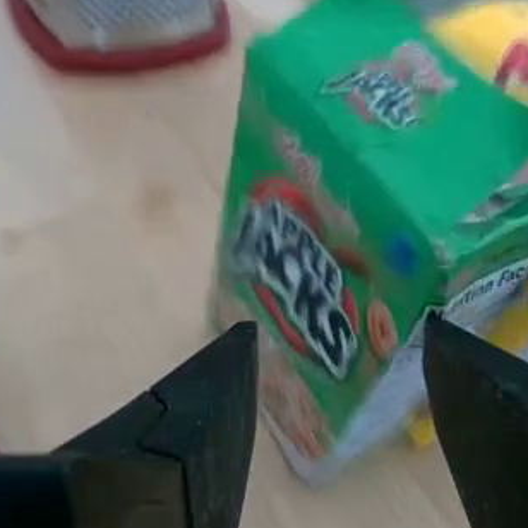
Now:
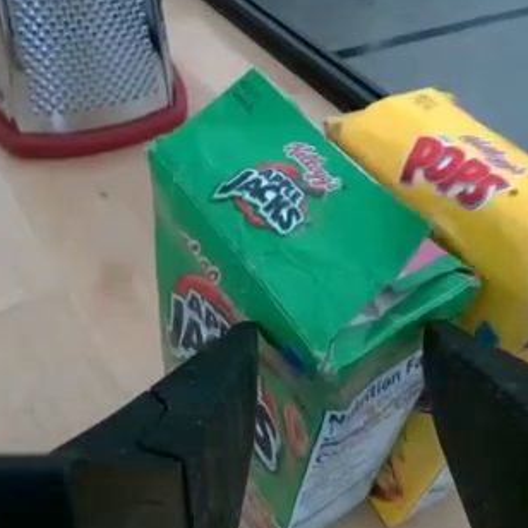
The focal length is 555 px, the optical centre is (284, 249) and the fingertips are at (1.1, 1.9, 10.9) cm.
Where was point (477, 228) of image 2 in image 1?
out of view
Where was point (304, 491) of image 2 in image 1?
[372, 399]
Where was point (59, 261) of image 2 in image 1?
[100, 176]
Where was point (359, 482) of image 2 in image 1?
[413, 404]
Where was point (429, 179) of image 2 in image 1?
[525, 83]
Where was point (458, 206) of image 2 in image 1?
out of view
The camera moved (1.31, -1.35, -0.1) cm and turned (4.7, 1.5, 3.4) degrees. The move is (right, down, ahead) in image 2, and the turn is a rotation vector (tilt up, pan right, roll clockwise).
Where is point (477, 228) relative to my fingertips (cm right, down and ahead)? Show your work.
Same point in image 1: out of view, so can't triangulate
Estimated depth ≈ 11.6 cm
Right of the camera = (x - centre x) · depth / focal length = (477 - 284) · 11.6 / 555 = 4.0 cm
Down from the camera = (y - centre y) · depth / focal length = (228 - 249) · 11.6 / 555 = -0.4 cm
From the fingertips = (right, down, depth) - fingertips = (4.0, -0.4, 11.6) - (1.1, 1.9, 10.9) = (2.9, -2.3, 0.7) cm
Between the fingers? no
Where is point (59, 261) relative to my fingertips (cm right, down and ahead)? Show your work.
Same point in image 1: (100, 176)
Lens distortion: small
Corrected for the turn = (100, 176) rotated by (-4.7, -1.5, -3.4) degrees = (82, 233)
Disparity in y = 233 - 261 = -28 px
Pixels from centre = 233 - 249 = -16 px
Depth = (focal length · move down - pixels from centre · move ahead) / disparity = (555 · (-1.35) - (-16) · (-0.1)) / (-28) = (-749.25 - 1.6) / (-28) = -750.85 / (-28) = 26.8 cm
Right of the camera = (x - centre x) · depth / focal length = (59 - 284) · 26.8 / 555 = -10.9 cm
Down from the camera = (y - centre y) · depth / focal length = (261 - 249) · 26.8 / 555 = 0.6 cm
From the fingertips = (right, down, depth) - fingertips = (-10.9, 0.6, 26.8) - (1.1, 1.9, 10.9) = (-12.0, -1.3, 15.9) cm
Between the fingers? no
